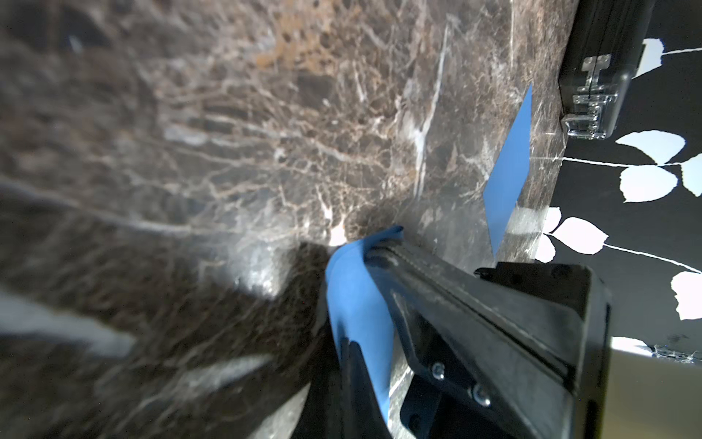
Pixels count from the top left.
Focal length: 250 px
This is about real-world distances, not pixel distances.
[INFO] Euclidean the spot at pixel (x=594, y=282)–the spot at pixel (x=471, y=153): 3.7 in.
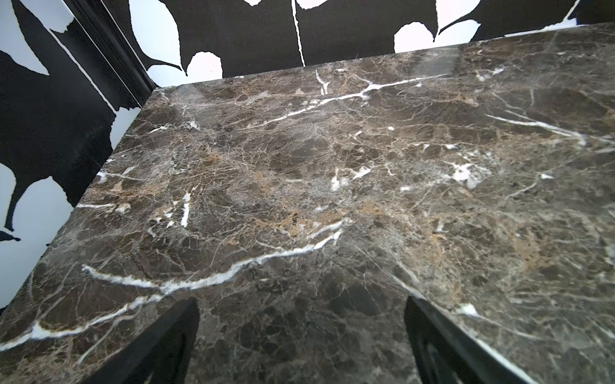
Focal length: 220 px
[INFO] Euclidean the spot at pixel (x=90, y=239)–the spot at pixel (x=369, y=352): 9.9 in.
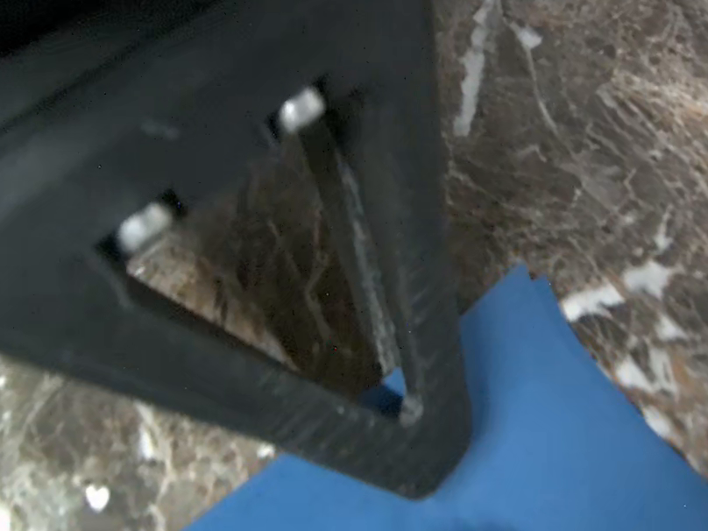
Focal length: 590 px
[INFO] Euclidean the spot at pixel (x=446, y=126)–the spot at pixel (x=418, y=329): 3.0 in.
